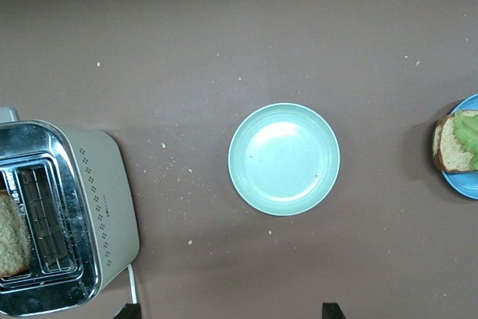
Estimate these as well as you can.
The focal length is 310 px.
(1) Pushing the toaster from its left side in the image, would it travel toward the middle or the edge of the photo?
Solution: the middle
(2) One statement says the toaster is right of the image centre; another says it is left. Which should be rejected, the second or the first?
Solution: the first
